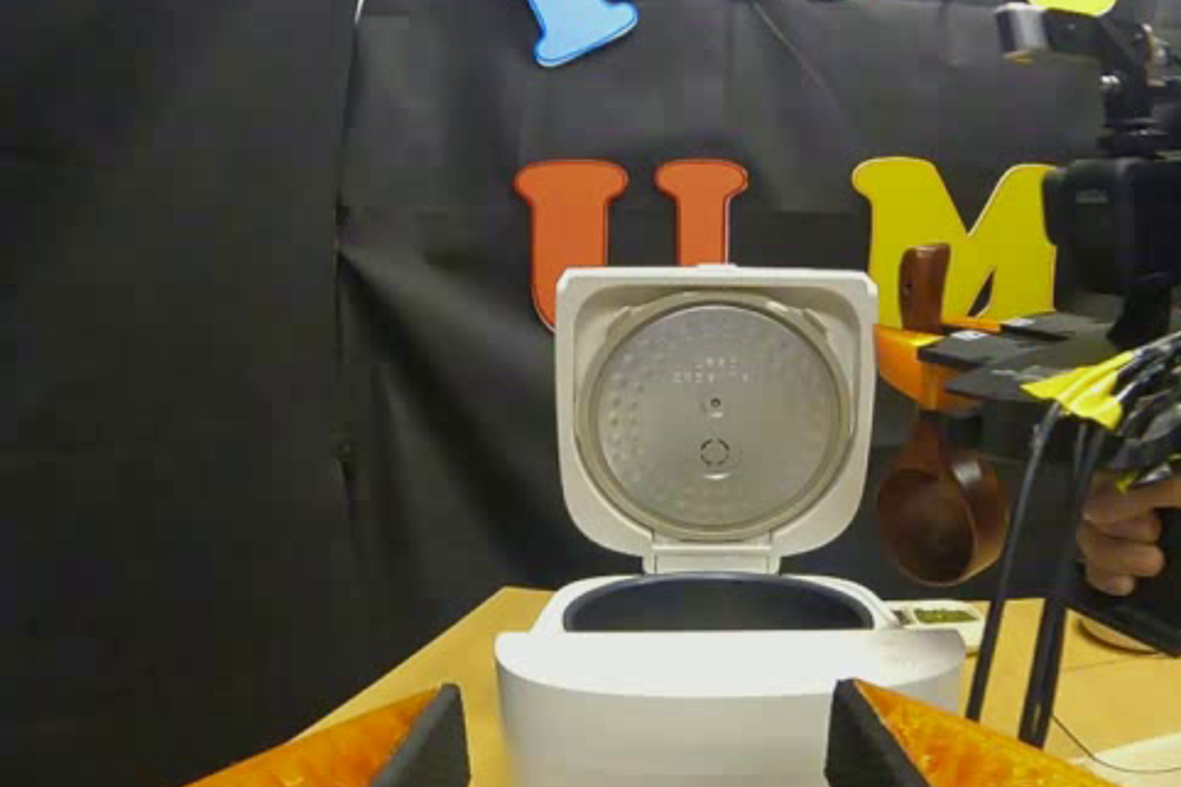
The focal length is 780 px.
depth reading for the lid at (x=711, y=359) = 57 cm.
the lid at (x=711, y=359) measured width = 23 cm.
